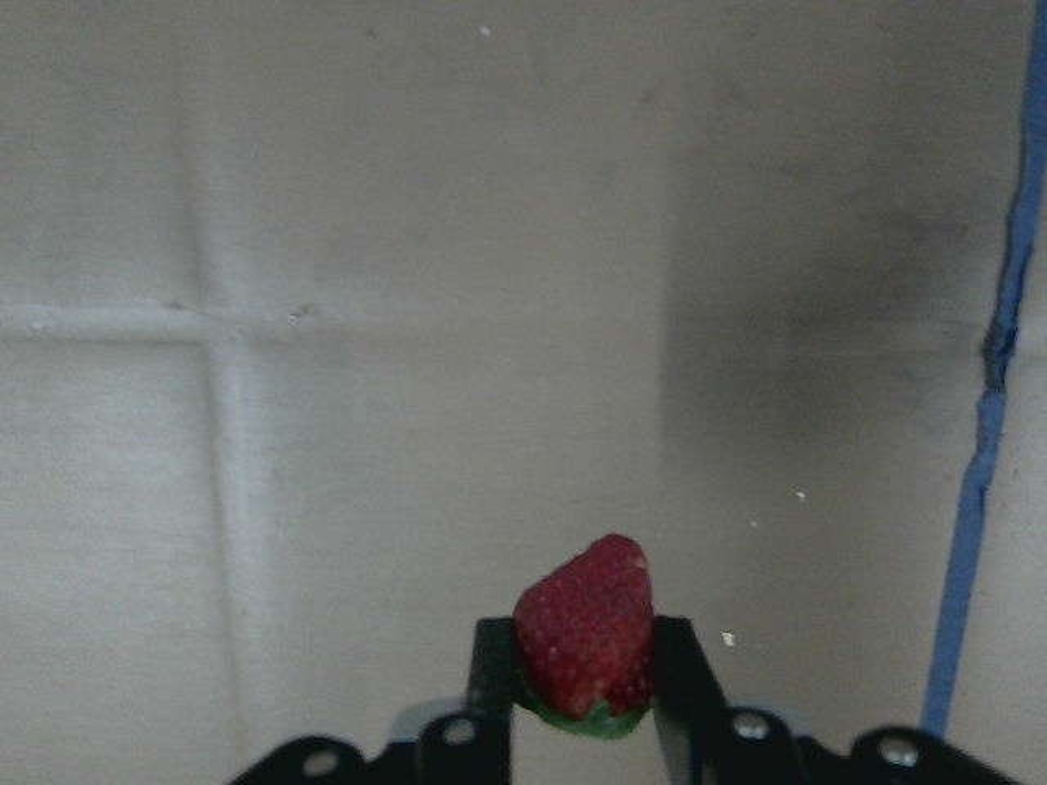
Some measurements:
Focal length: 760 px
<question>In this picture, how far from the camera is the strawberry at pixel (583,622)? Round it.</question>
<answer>14 centimetres</answer>
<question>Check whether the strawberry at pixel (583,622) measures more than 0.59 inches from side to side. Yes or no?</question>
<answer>yes</answer>
